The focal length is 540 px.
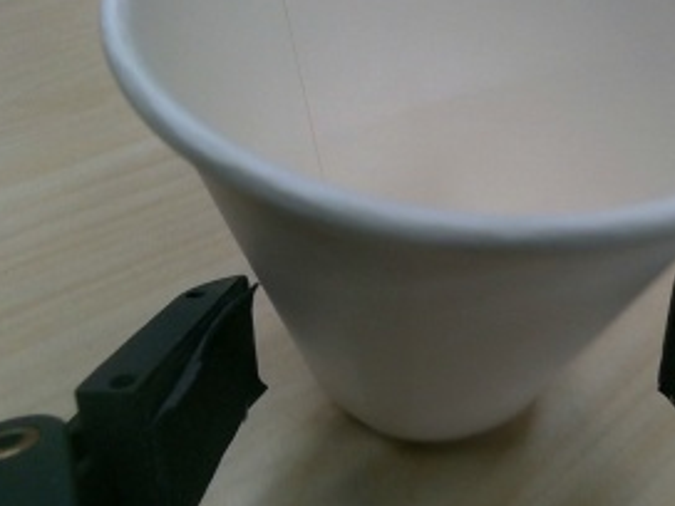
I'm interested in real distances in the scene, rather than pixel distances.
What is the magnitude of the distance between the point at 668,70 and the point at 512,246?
73 mm

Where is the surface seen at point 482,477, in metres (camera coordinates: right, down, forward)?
(0.033, 0.051, 0.117)

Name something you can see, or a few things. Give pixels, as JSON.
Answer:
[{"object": "cup", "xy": [465, 221]}]

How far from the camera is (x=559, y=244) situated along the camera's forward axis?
3.7 cm

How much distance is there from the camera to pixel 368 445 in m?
0.124

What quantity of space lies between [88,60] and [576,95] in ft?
0.643

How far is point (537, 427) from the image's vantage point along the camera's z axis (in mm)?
122

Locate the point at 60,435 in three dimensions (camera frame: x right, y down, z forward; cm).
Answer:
(-3.0, 2.0, 6.3)

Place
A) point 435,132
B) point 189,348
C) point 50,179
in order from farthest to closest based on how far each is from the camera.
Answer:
point 50,179 > point 435,132 > point 189,348

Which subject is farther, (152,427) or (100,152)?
(100,152)

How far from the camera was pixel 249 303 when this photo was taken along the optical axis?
0.092 meters

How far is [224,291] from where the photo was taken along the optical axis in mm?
88

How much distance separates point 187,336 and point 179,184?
11.2 centimetres

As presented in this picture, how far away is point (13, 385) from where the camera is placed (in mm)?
140

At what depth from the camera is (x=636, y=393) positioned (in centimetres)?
12.5

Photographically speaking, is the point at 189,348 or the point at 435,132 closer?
the point at 189,348

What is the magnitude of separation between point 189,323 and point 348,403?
0.047 m

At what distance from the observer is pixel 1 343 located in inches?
5.80
